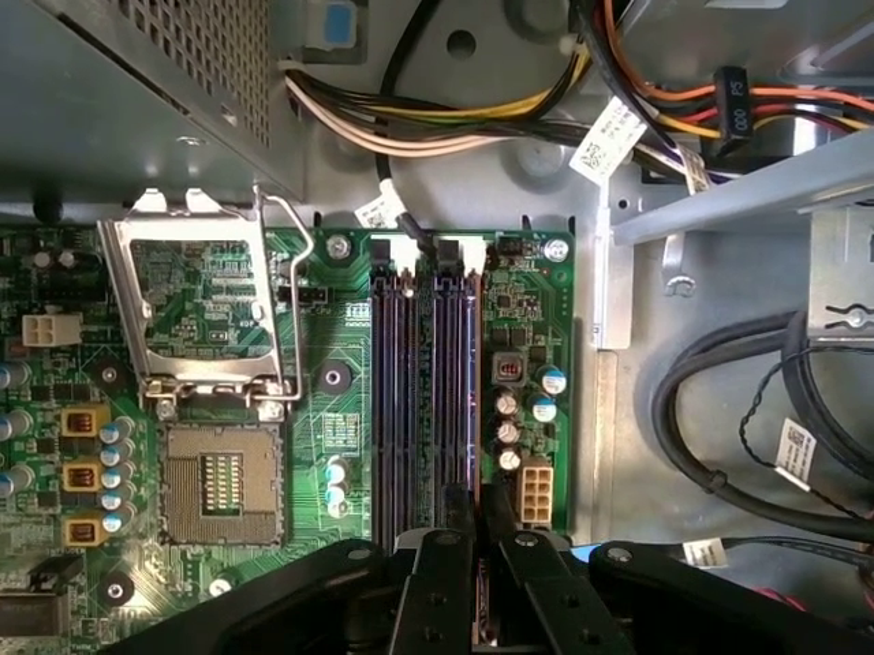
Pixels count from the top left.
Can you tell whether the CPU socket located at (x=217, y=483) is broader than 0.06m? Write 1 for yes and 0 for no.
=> 0
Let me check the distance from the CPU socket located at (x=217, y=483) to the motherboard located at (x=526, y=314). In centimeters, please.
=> 11.9cm.
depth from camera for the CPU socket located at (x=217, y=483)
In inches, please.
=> 7.1in.
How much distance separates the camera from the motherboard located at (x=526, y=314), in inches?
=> 7.1in.
